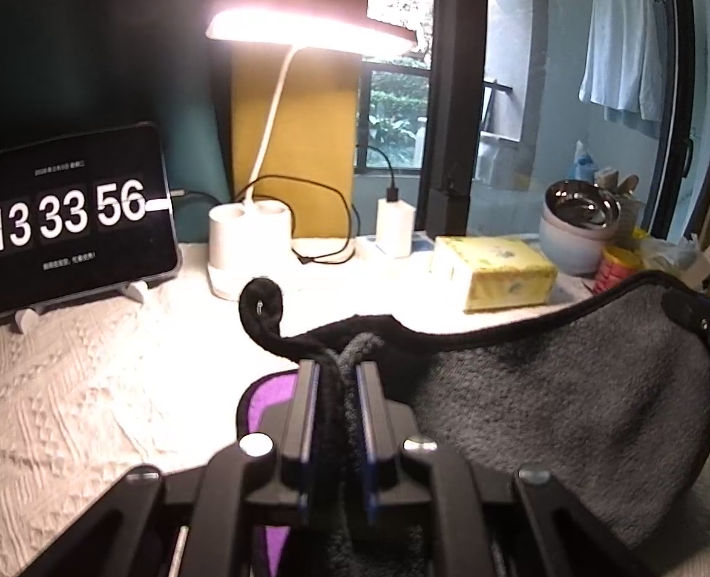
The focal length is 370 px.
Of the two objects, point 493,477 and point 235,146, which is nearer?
point 493,477

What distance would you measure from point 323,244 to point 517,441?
36.7cm

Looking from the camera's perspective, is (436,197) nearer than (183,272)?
No

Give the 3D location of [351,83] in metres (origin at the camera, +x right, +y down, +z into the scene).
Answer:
(-0.001, -0.215, 0.348)

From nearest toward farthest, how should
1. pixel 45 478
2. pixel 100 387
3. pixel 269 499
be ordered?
pixel 269 499 → pixel 45 478 → pixel 100 387

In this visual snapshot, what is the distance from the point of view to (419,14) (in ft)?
6.35

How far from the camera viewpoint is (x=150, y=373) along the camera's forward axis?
251mm

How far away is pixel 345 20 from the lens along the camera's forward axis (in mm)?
202

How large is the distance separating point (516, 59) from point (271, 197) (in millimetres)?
2305

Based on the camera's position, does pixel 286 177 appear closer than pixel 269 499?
No

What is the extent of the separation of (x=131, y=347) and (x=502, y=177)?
2.33 m

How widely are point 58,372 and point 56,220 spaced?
0.542 ft

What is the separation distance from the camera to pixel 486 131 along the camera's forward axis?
223.6 cm

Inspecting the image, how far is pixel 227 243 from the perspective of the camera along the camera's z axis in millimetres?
372

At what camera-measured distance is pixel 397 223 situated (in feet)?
1.33

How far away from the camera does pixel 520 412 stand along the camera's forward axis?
0.15 m

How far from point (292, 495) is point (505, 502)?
0.04 metres

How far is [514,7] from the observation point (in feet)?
5.66

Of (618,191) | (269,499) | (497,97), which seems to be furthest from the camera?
(497,97)

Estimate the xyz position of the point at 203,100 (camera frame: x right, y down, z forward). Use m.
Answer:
(-0.163, -0.204, 0.341)

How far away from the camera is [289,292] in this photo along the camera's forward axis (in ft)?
1.24

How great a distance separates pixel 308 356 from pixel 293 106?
305mm

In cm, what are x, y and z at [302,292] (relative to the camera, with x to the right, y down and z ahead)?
(-5.4, 0.4, 38.4)
